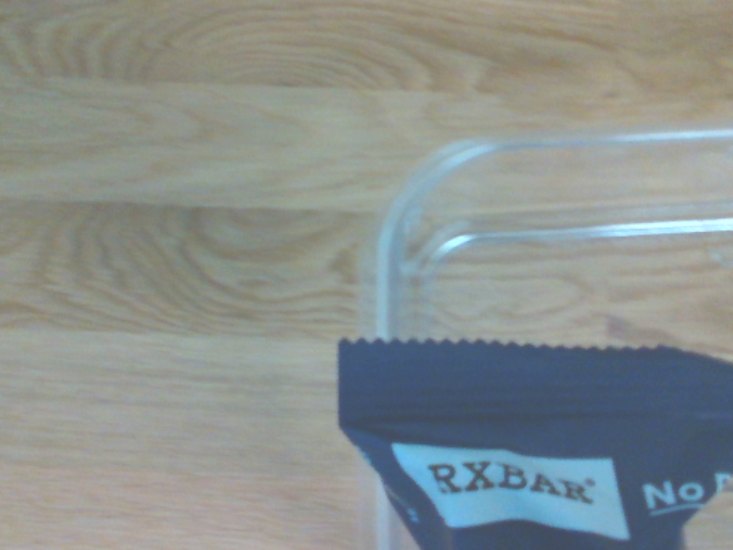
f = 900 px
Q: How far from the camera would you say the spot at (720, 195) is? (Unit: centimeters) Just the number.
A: 35.3
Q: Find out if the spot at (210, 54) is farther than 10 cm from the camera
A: yep
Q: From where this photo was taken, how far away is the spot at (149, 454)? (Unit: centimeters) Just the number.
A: 33.3
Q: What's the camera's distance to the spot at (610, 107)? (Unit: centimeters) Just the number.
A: 35.7
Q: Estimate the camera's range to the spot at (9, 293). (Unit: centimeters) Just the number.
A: 34.2
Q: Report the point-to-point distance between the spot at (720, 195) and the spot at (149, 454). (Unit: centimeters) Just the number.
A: 23.7
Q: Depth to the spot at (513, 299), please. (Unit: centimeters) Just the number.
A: 34.4
